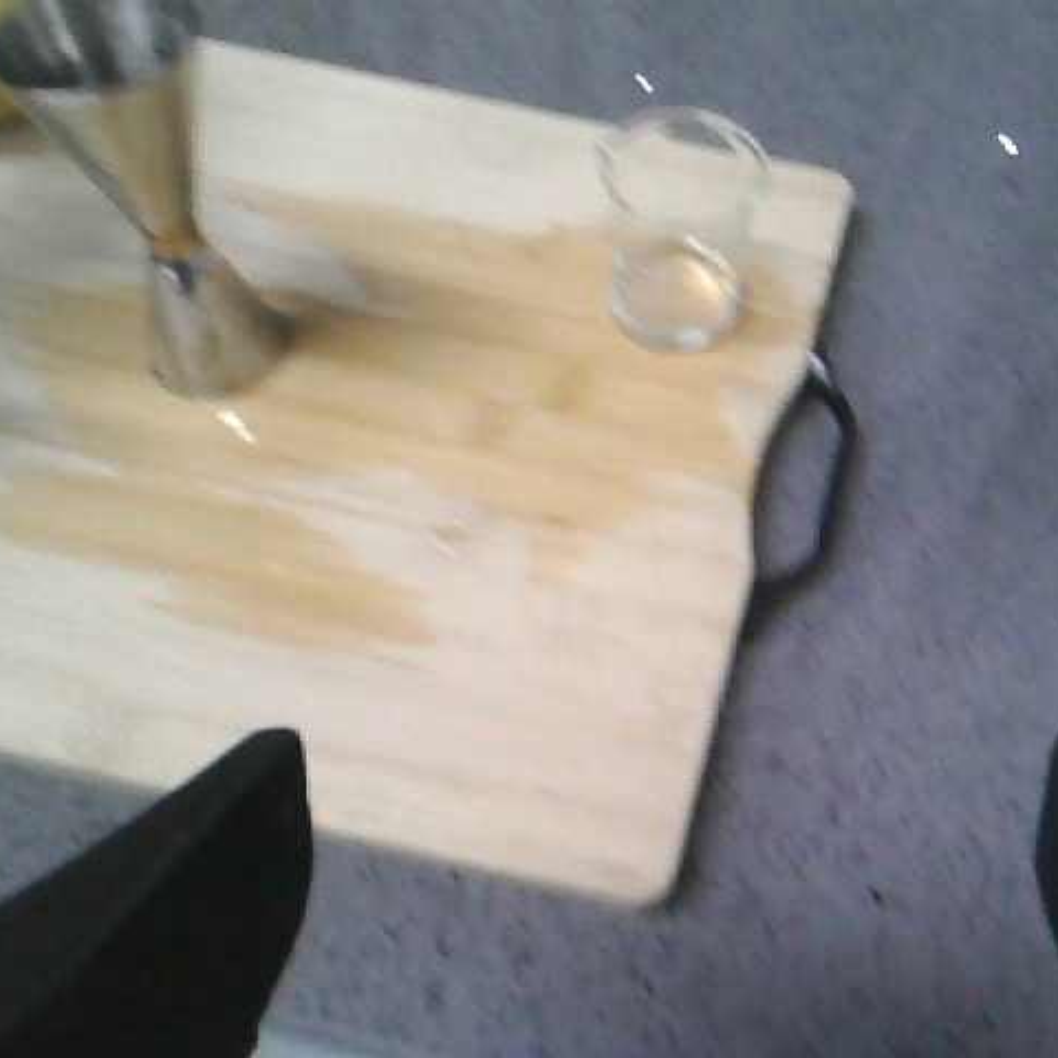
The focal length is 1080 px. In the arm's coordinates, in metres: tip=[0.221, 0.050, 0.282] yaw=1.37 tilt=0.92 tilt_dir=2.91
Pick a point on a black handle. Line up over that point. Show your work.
Black handle: at (774, 585)
Where the gripper would land: (674, 1012)
Offset right in the picture ~ 0.032 m
Offset up in the picture ~ 0.111 m
Picture right, in the arm's axes = (cos(yaw), sin(yaw)) = (cos(1.37), sin(1.37)) = (0.199, 0.980)
Picture up, in the arm's axes = (-sin(yaw), cos(yaw)) = (-0.980, 0.199)
Move = offset right * picture right + offset up * picture up = 0.032 * (0.199, 0.980) + 0.111 * (-0.980, 0.199) = (-0.102, 0.053) m
Target = tip + move = (0.221, 0.050) + (-0.102, 0.053) = (0.119, 0.103) m
Distance to move = sqrt((-0.102)**2 + 0.053**2) = 0.115 m
Already lined up (within 0.02 m)? 0.115 >= 0.02, so no
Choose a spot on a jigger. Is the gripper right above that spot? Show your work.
Jigger: at (93, 67)
Where the gripper would land: (674, 1012)
Offset right in the picture ~ -0.131 m
Offset up in the picture ~ 0.187 m
Picture right, in the arm's axes = (cos(yaw), sin(yaw)) = (cos(1.37), sin(1.37)) = (0.199, 0.980)
Picture up, in the arm's axes = (-sin(yaw), cos(yaw)) = (-0.980, 0.199)
Move = offset right * picture right + offset up * picture up = -0.131 * (0.199, 0.980) + 0.187 * (-0.980, 0.199) = (-0.209, -0.091) m
Target = tip + move = (0.221, 0.050) + (-0.209, -0.091) = (0.012, -0.041) m
Distance to move = sqrt((-0.209)**2 + (-0.091)**2) = 0.228 m
Lined up (within 0.02 m)? 0.228 >= 0.02, so no
